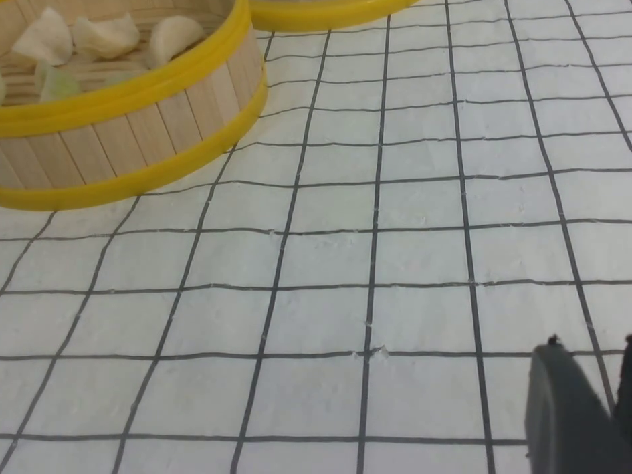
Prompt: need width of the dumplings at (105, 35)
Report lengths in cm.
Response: Looks like 2.7 cm.

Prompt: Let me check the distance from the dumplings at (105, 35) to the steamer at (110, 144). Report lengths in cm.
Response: Somewhere around 13.2 cm.

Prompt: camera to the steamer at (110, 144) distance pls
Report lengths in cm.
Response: Maybe 35.3 cm.

